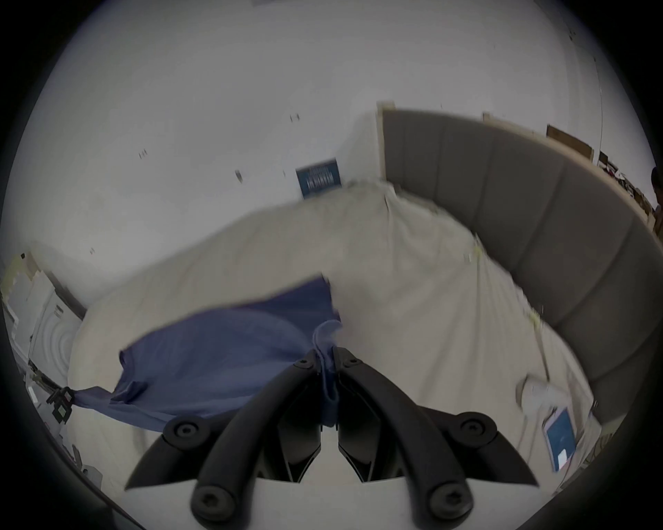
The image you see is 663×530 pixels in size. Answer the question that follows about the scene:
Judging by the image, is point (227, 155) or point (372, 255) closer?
point (372, 255)

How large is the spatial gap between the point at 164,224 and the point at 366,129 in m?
0.972

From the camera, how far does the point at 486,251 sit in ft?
1.182

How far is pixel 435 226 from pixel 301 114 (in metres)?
0.616

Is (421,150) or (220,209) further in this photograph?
(220,209)

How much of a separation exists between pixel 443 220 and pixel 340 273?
0.955 ft

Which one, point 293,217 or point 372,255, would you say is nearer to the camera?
point 372,255

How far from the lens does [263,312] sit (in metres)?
0.366

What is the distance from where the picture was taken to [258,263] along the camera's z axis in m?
0.515

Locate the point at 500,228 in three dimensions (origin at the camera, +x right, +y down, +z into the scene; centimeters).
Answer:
(36.0, -7.9, 31.3)

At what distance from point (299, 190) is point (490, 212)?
70.2cm

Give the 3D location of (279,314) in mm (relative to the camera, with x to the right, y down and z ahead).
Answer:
(-100, 93, 362)

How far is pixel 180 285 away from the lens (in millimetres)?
518

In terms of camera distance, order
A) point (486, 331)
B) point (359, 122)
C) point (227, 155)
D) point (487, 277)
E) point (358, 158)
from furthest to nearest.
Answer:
point (358, 158) → point (359, 122) → point (227, 155) → point (487, 277) → point (486, 331)

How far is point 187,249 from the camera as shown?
0.712m

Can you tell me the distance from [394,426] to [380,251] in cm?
42.1

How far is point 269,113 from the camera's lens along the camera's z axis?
54.8cm

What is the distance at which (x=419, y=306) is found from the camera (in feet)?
1.087

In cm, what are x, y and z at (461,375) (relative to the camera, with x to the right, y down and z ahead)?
(20.0, 17.0, 22.9)

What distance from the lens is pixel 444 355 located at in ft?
0.851

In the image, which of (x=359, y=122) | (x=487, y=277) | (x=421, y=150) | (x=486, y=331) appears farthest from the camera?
(x=359, y=122)

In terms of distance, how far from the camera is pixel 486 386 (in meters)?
0.203

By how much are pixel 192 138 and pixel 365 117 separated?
683 millimetres
